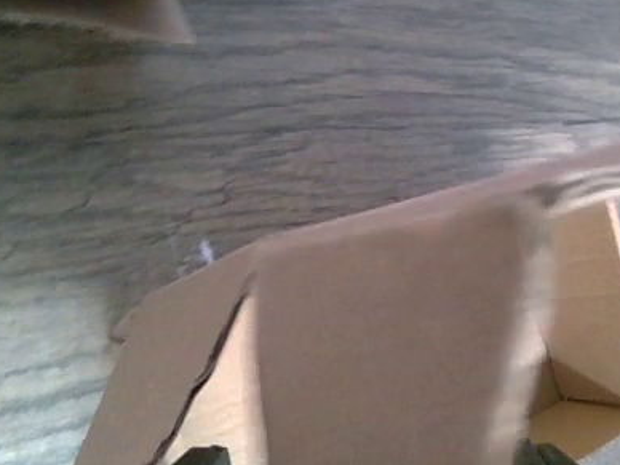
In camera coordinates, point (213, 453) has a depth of 92 mm.
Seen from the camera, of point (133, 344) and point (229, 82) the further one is point (229, 82).
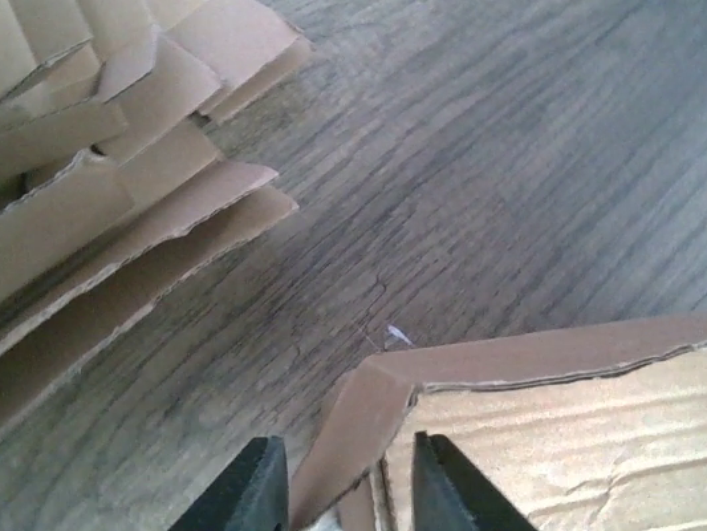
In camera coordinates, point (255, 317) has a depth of 211 mm.
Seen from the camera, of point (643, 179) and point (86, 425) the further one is point (643, 179).
